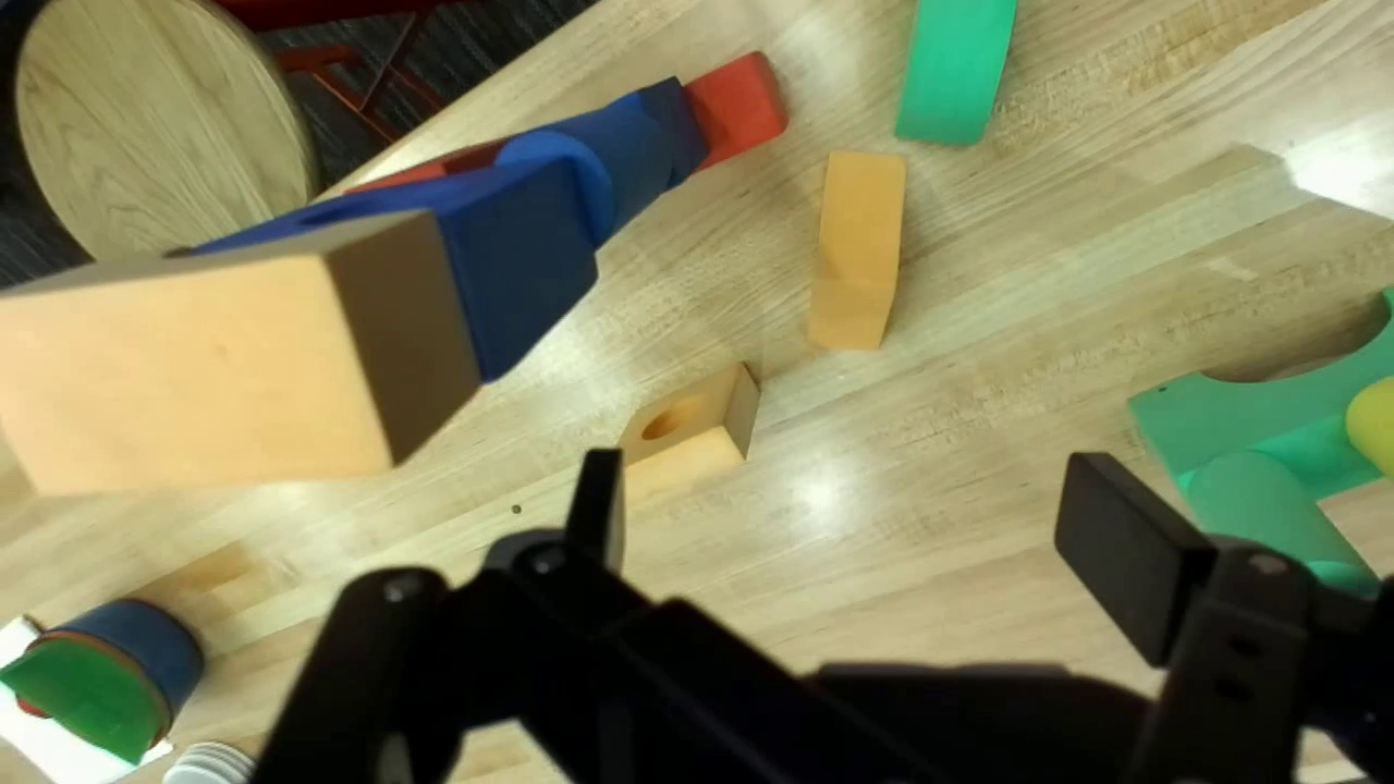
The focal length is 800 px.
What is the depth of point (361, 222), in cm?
14.2
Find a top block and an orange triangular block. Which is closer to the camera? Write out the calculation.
Top block: at (196, 381), depth ≈ 12.8 cm
Orange triangular block: at (856, 249), depth ≈ 36.9 cm
Compare the depths: 12.8 < 36.9
Answer: top block
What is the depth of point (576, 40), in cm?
38.6
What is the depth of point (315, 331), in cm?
12.0
